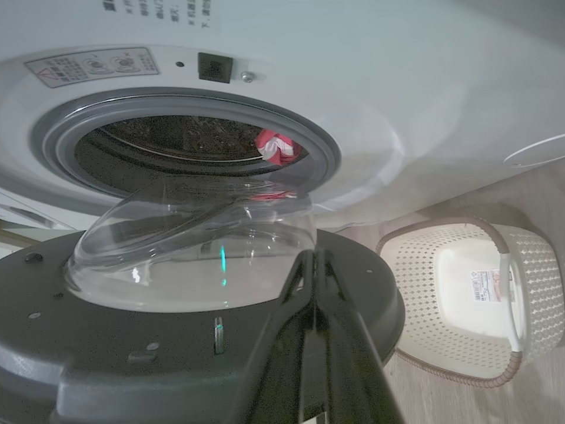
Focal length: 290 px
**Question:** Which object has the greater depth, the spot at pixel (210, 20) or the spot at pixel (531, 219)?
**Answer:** Probably the spot at pixel (531, 219).

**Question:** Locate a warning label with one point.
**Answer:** (93, 65)

